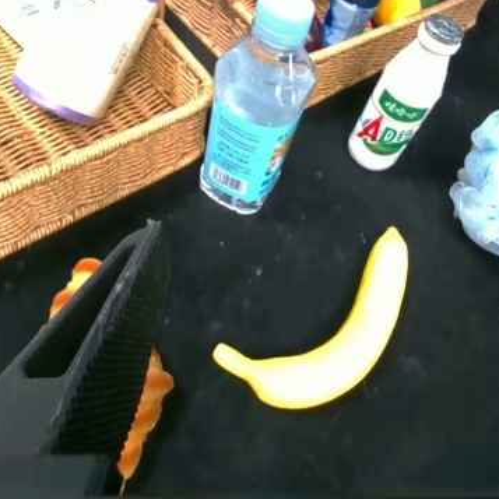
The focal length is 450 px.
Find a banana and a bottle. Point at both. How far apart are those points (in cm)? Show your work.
Banana: at (299, 380), depth ≈ 29.1 cm
Bottle: at (266, 71), depth ≈ 27.0 cm
Offset across the image ≈ 19.2 cm
Depth offset = 29.1 - 27.0 = 2.1 cm
Distance = √(offset across the image² + depth offset²) = √(19.2² + 2.1²) = 19.3 cm
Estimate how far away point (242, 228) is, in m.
0.367
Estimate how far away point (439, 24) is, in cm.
33.6
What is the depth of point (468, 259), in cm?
41.5
